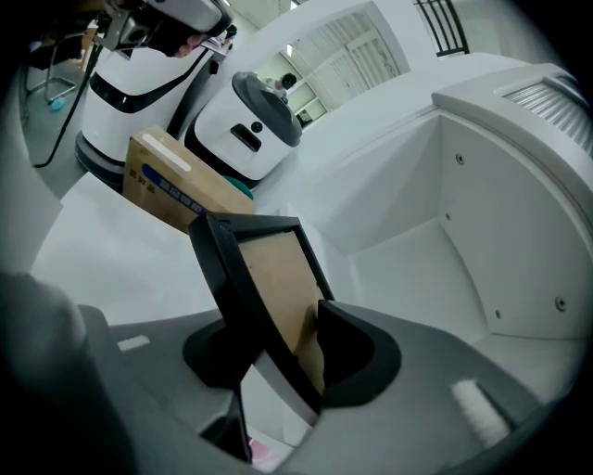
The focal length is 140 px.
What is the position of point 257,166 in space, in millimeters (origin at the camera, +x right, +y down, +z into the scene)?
(-241, -421, 807)

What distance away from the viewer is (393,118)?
1.680 feet

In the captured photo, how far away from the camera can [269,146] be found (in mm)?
710

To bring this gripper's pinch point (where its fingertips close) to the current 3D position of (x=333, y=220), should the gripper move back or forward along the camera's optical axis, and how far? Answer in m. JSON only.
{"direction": "forward", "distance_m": 0.141}

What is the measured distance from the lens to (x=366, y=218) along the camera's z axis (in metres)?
0.251

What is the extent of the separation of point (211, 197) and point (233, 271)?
638 mm

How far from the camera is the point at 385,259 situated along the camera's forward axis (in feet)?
0.938

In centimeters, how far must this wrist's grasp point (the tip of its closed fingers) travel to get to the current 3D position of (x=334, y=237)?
20.7

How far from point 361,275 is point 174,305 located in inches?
17.23

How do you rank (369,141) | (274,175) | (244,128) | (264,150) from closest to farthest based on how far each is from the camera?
(369,141), (244,128), (264,150), (274,175)

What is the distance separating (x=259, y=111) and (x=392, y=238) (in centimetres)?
76.4

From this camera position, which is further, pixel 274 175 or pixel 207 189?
pixel 274 175

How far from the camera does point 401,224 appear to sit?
262 millimetres

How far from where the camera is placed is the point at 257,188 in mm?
1159

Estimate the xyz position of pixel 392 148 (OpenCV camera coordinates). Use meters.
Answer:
(0.119, -0.105, 0.137)

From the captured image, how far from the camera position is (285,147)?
74.9 cm

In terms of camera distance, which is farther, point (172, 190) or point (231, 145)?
point (231, 145)

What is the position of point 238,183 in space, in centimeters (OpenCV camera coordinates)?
(-34.5, -30.8, 78.5)

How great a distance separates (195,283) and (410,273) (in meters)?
0.494

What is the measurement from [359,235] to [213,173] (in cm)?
70.5

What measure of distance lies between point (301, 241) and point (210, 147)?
0.835 metres

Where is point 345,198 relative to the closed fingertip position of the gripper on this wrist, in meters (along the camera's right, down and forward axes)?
(0.084, -0.109, 0.103)

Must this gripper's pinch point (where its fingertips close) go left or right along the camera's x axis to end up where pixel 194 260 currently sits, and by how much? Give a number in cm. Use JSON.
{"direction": "left", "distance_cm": 26.3}

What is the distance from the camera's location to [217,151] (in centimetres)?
65.8

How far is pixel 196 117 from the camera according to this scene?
1.793 feet

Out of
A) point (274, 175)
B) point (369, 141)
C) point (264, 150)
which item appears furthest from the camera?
point (274, 175)

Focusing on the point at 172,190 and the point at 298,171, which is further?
the point at 298,171
